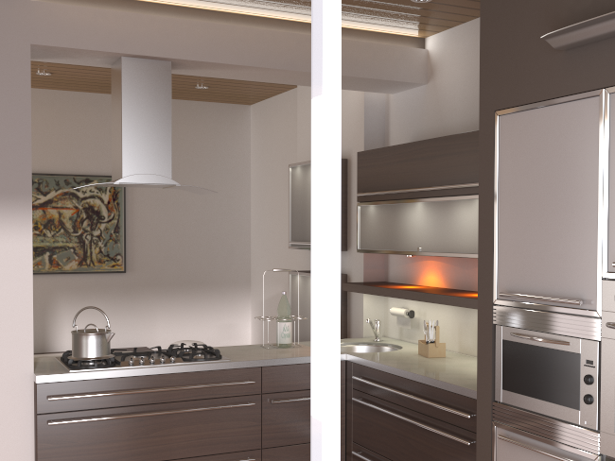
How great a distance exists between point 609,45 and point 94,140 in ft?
16.6

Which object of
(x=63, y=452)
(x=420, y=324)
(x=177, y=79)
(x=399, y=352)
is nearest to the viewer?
(x=63, y=452)

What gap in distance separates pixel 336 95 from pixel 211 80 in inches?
224

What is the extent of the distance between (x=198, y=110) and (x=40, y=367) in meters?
3.65

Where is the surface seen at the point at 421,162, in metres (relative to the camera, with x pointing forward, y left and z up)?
(4.32, -0.59, 0.35)

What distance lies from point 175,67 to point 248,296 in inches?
133

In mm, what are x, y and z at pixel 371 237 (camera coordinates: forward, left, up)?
(4830, -369, -41)

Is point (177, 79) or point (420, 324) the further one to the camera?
point (177, 79)

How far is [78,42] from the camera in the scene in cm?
407

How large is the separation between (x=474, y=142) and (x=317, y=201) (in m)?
3.19

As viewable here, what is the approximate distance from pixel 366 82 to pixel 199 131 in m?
2.82

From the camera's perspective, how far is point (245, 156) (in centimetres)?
752

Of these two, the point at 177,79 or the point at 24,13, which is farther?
the point at 177,79

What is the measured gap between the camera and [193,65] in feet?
14.5

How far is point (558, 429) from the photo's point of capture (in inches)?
115

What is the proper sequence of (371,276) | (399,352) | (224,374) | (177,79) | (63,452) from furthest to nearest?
(177,79) > (371,276) > (399,352) > (224,374) > (63,452)

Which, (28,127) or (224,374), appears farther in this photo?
(224,374)

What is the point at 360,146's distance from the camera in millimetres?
5303

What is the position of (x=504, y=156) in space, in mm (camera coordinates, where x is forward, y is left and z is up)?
(3238, -768, 289)

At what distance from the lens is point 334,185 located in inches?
32.1

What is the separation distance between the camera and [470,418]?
11.4 ft

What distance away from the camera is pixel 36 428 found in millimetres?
3922

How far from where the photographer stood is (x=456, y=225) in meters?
4.03
